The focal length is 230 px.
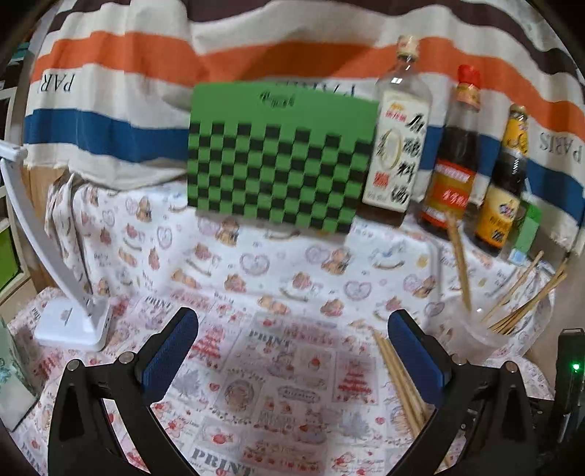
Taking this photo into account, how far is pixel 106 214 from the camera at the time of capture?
0.886 ft

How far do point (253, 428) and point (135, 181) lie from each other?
339mm

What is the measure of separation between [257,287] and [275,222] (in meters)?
0.094

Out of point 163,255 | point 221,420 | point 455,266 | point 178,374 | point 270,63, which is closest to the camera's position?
point 221,420

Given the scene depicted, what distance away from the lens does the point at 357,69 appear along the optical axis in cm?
24.9

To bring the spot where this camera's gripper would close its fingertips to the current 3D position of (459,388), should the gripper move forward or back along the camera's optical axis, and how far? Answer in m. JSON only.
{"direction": "back", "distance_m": 0.083}

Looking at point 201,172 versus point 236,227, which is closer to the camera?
point 201,172

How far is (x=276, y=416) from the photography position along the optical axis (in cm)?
16.9

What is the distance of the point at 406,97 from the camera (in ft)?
0.616

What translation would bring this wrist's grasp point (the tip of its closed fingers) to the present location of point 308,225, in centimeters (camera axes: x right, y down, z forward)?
(1.7, -5.4, 8.9)

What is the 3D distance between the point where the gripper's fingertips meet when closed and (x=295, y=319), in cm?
18.2

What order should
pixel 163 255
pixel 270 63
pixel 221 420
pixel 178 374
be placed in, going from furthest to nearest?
pixel 163 255 → pixel 270 63 → pixel 178 374 → pixel 221 420

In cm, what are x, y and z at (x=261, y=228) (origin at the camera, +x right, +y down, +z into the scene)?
(-3.3, -1.8, 24.8)

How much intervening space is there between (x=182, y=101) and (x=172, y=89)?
0.085 feet

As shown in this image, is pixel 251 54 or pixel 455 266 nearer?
pixel 251 54

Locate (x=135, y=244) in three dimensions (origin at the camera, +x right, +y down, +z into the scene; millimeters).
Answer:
(-240, 0, 285)

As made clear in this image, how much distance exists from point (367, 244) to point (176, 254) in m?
0.243

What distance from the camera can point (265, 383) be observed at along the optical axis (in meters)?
0.202

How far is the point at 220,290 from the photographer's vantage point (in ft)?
0.970

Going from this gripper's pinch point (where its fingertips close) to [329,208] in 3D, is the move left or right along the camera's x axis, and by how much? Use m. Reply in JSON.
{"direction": "right", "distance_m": 0.037}

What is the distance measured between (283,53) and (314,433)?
42.3cm

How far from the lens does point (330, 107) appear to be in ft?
0.537

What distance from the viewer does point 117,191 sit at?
0.252m

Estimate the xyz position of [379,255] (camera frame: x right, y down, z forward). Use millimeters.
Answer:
(103, 13, 248)

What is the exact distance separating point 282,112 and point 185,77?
0.553ft

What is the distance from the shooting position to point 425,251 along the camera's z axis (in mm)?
238

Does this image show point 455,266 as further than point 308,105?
Yes
